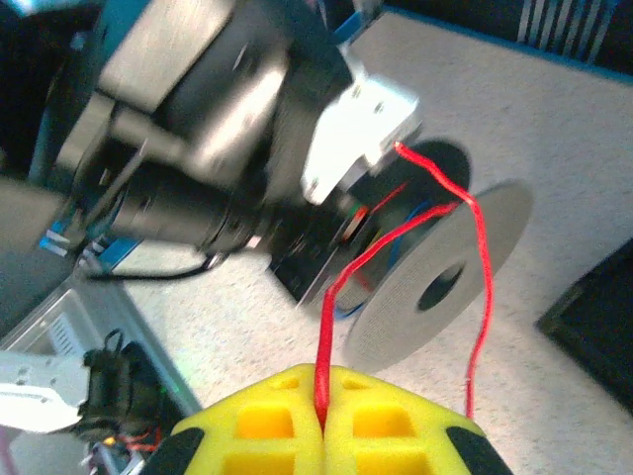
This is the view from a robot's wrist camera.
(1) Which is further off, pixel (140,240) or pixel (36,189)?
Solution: Of pixel (140,240) and pixel (36,189), the more distant from the viewpoint is pixel (140,240).
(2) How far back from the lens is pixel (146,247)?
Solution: From where the picture was taken, pixel (146,247) is about 0.661 metres away.
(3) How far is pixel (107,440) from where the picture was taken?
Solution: In this image, the depth of pixel (107,440) is roughly 0.446 metres.
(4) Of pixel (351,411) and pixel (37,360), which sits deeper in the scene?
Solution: In terms of distance to the camera, between pixel (351,411) and pixel (37,360) the larger belongs to pixel (37,360).
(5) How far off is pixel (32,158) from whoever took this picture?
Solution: Relative to the camera, pixel (32,158) sits at a depth of 0.136 metres.
